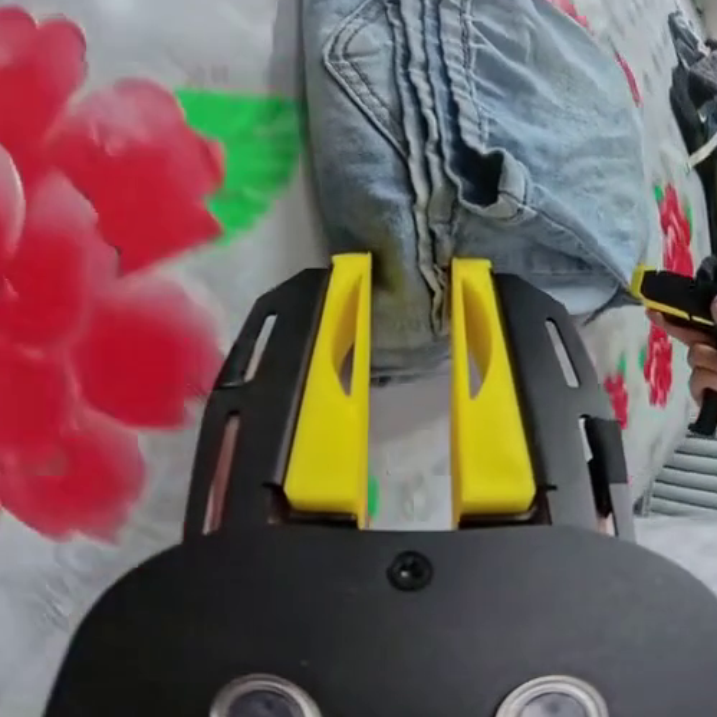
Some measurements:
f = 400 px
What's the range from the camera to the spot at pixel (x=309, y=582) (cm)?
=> about 5.5 cm
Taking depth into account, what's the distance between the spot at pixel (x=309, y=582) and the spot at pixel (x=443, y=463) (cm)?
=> about 18.3 cm
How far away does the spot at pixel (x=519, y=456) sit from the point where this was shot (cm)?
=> about 7.1 cm
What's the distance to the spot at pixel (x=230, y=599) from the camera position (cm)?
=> about 5.3 cm
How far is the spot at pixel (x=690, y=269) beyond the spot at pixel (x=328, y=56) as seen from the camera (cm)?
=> about 36.9 cm
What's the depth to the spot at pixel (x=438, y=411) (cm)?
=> about 22.2 cm
